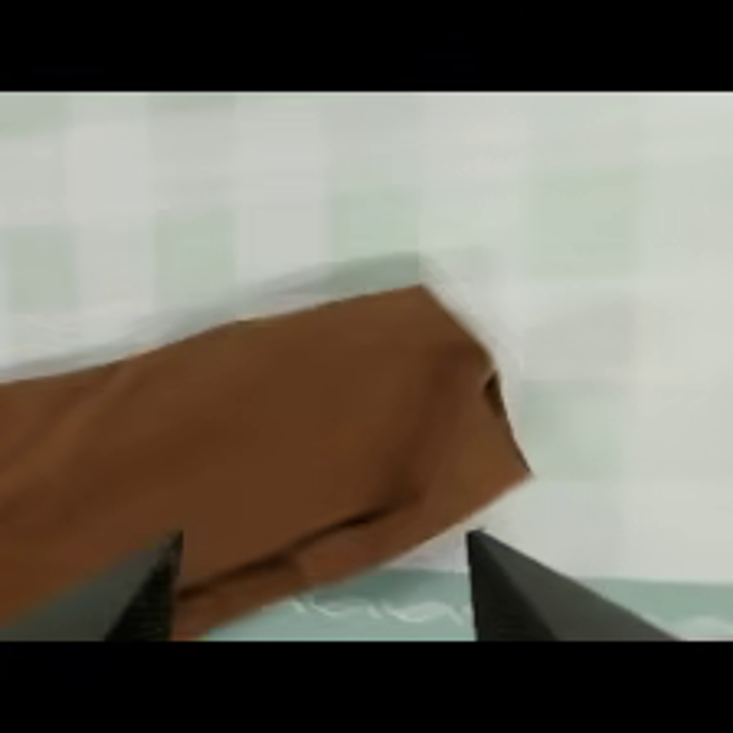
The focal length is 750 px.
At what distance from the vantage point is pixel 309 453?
1.053ft

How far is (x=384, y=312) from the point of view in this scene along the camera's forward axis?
306mm

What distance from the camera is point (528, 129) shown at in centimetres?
28.4

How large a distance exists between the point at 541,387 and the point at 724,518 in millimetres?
82

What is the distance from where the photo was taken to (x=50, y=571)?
35.0 centimetres

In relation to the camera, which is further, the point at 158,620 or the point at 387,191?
the point at 387,191

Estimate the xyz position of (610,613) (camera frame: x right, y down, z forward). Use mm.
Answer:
(56, 39, 144)

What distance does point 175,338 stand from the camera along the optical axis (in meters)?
0.341

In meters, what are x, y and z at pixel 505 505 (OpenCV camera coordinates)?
(0.076, 0.040, 0.306)

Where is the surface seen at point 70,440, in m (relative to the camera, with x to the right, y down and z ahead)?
(-0.114, 0.015, 0.345)

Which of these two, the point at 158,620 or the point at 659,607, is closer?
the point at 158,620

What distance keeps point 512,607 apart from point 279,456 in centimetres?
17.2

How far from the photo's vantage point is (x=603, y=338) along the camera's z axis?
0.942 feet

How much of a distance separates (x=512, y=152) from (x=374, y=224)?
5.9 centimetres

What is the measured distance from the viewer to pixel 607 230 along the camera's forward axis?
281 millimetres

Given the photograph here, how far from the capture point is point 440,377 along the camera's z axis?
0.994ft

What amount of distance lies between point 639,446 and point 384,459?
0.326 ft

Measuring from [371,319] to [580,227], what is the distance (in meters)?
0.087

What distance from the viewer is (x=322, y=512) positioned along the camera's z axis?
0.323 metres

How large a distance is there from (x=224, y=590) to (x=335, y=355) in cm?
12.0

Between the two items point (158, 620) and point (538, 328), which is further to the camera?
point (538, 328)
